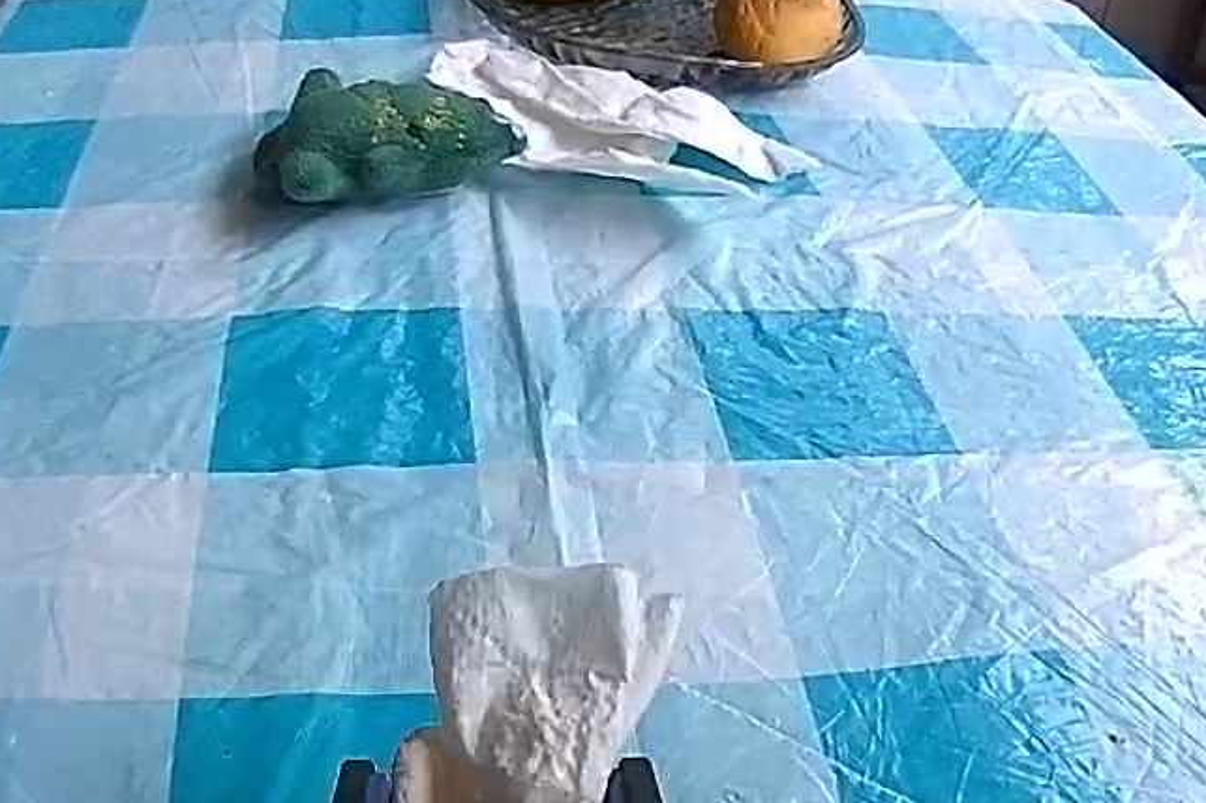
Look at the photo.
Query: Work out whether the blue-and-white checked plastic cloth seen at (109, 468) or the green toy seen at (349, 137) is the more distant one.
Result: The green toy.
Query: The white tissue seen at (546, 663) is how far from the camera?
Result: About 12.8 centimeters.
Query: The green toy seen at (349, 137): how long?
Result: About 6.9 centimeters.
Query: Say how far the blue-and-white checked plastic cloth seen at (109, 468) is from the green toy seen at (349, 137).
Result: About 11.4 centimeters.
